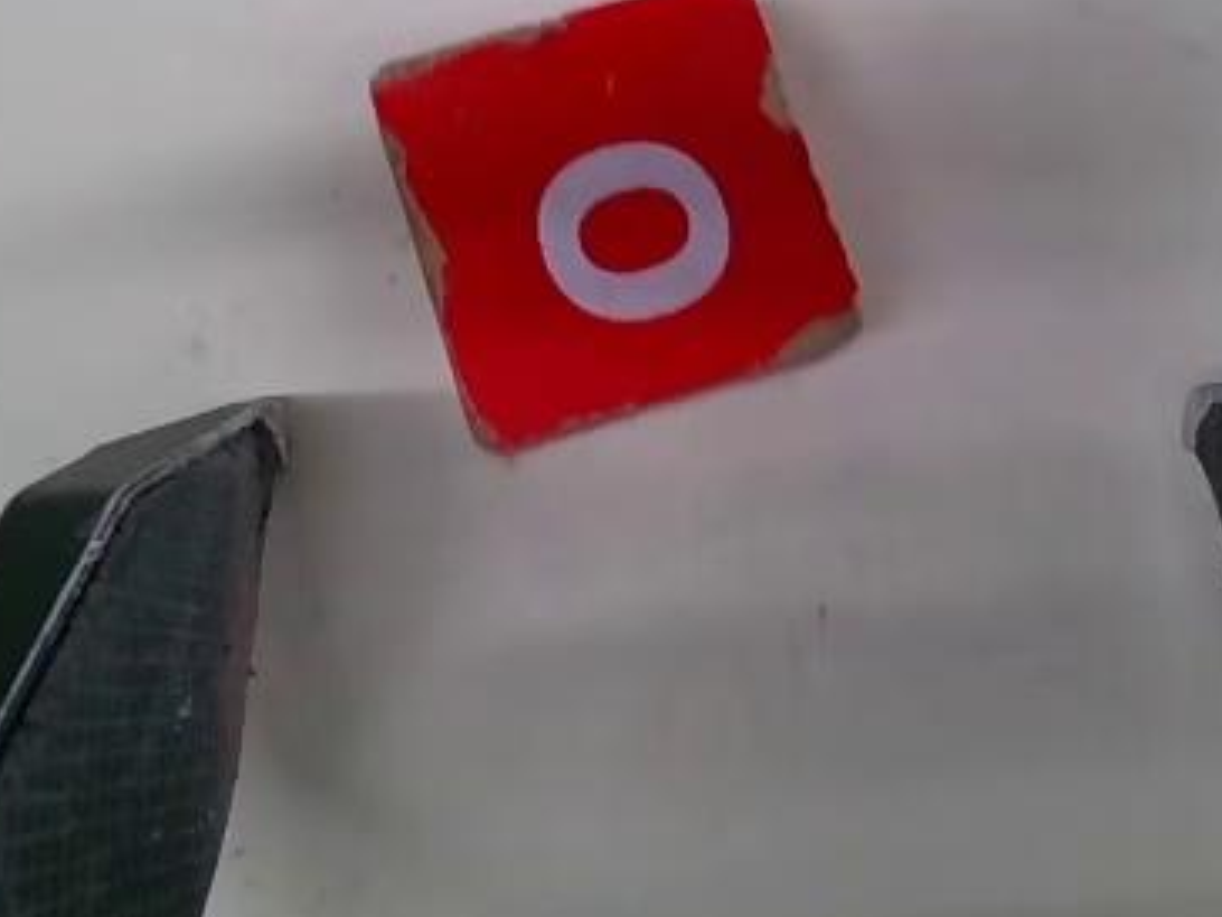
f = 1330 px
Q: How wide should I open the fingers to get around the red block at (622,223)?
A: About 3.2 centimeters.
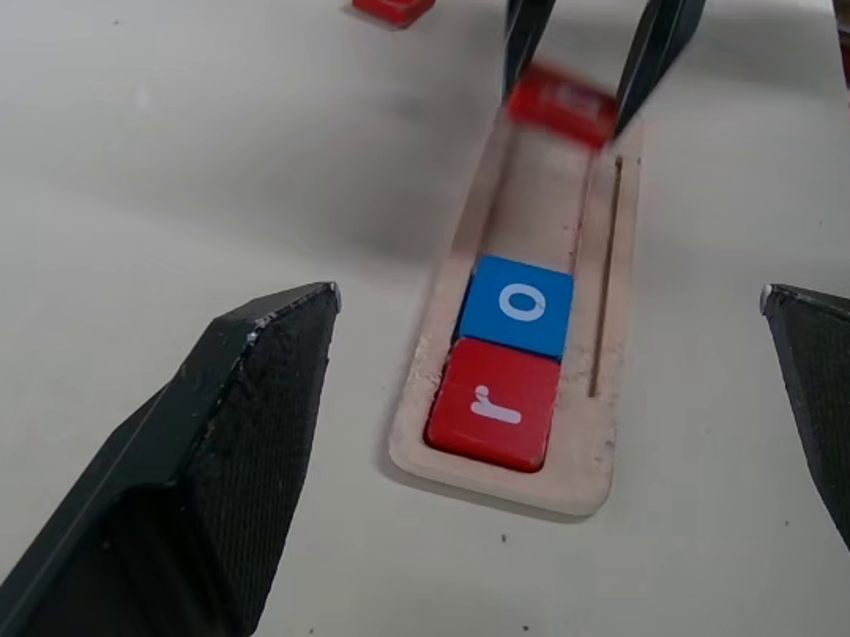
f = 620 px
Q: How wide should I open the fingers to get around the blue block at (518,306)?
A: About 2.9 centimeters.
